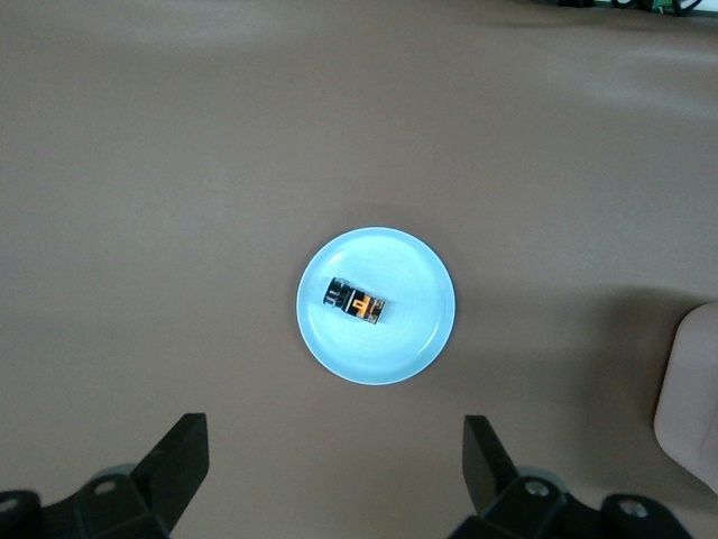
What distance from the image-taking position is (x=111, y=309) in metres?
0.53

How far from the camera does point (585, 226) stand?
526 mm

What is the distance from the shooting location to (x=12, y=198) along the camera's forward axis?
1.732ft

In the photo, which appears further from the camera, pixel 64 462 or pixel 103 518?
pixel 64 462

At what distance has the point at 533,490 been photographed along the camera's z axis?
104 mm

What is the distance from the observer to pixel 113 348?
1.754ft

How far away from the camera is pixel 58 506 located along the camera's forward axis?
10.7cm

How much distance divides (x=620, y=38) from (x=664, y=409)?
0.44 meters

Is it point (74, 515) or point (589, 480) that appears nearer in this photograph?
point (74, 515)

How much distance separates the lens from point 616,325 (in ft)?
1.74

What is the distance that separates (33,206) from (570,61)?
0.68 metres

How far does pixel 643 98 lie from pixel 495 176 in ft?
0.66

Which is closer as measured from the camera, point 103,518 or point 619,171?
point 103,518

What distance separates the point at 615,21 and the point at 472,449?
0.59 m

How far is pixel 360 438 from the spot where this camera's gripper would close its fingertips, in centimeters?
39.9

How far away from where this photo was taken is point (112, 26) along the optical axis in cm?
51.9

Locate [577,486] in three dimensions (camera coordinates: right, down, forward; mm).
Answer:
(268, 265, 538)

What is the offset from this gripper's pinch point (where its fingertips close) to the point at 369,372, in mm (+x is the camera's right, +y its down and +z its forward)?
(19, 56, 362)

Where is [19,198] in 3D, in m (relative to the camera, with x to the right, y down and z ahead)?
(-0.420, -0.093, 0.528)

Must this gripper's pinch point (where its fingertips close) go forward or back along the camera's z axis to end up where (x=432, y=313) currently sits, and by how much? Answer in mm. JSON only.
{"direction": "forward", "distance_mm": 360}

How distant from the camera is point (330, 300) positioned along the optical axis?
50.0 cm

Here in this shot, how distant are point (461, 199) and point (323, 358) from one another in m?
0.25

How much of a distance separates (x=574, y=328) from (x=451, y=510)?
0.896 feet

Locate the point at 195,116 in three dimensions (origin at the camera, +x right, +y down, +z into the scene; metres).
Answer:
(-0.202, -0.191, 0.523)

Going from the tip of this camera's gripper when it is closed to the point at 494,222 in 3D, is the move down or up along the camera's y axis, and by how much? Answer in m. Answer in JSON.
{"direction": "up", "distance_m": 0.125}
